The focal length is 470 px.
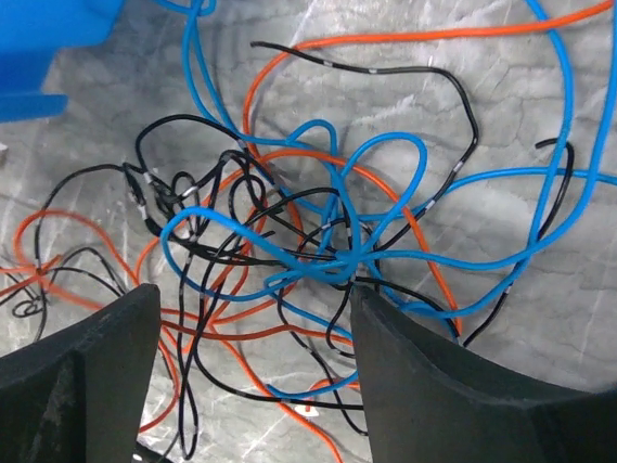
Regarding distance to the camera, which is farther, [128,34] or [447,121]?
[128,34]

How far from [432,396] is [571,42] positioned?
0.09 meters

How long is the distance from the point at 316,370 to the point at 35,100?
13.2 cm

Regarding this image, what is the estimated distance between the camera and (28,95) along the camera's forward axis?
0.14 m

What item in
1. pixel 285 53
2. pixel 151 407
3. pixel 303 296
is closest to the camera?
pixel 285 53

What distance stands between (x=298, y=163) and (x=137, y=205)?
0.07m

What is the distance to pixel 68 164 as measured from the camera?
18.9 cm

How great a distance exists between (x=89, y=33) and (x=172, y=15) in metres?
0.03

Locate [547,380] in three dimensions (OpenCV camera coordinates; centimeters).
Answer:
(7.1, 4.5, 14.6)

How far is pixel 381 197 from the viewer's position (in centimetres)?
14.6

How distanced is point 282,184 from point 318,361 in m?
0.07

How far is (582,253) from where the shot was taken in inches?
5.15

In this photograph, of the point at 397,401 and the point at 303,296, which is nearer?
the point at 397,401

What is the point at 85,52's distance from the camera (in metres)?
0.17

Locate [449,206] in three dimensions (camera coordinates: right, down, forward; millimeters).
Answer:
(40, -7, 140)

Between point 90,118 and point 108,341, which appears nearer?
point 108,341

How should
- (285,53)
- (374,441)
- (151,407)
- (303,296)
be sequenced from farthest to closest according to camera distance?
(151,407) > (303,296) > (285,53) > (374,441)

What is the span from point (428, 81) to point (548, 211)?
4.7cm

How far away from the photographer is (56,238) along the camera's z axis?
20.7 centimetres

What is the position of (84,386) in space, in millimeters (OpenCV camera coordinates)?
(-42, 29, 85)

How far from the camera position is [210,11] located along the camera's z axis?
0.477ft

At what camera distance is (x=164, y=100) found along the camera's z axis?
16.3 cm

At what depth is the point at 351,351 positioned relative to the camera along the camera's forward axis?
0.552 feet
